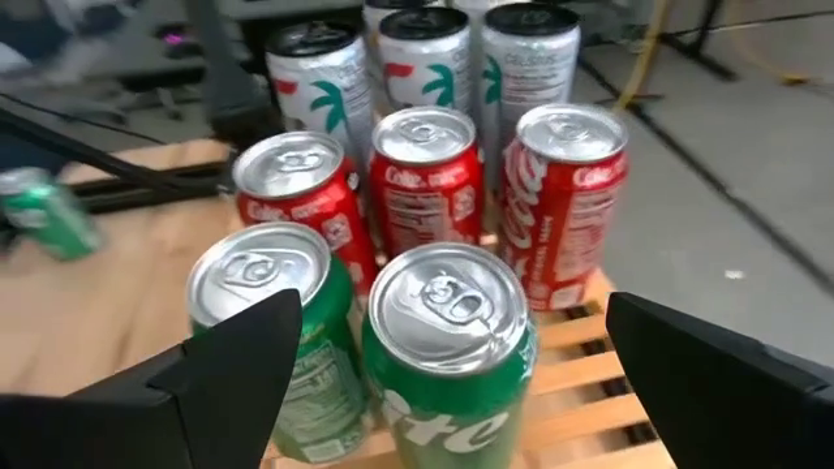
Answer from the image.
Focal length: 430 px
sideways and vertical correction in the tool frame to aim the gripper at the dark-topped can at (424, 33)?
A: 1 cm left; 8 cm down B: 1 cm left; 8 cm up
B
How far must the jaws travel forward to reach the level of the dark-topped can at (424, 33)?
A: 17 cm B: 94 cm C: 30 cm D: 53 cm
A
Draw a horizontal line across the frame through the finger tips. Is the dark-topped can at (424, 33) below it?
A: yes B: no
B
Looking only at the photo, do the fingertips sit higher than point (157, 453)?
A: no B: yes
B
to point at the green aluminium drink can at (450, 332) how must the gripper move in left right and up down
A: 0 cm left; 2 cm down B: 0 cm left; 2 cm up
A
